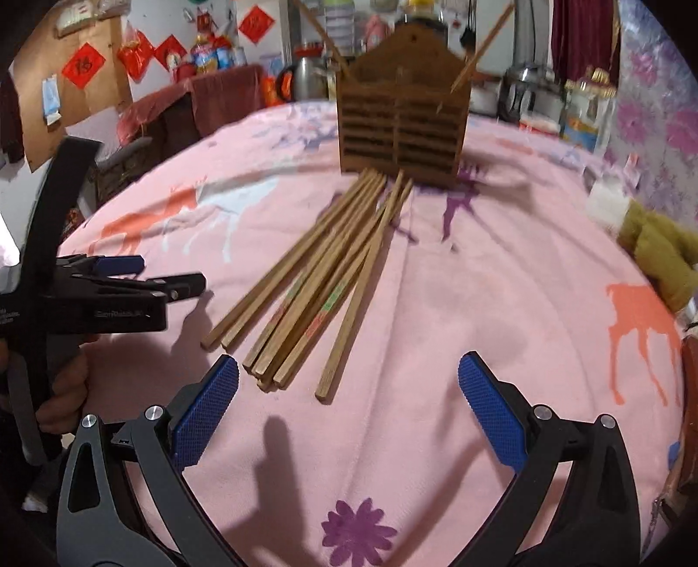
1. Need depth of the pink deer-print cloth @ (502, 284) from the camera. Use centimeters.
~17.4 cm.
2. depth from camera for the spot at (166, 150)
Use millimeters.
~1701 mm.
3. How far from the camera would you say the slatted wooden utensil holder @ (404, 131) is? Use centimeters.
~25.6 cm.
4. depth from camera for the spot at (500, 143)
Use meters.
~0.421 m.
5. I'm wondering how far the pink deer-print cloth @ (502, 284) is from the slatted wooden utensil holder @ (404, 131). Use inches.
~7.5 in.
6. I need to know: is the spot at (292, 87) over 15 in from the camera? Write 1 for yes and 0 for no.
1
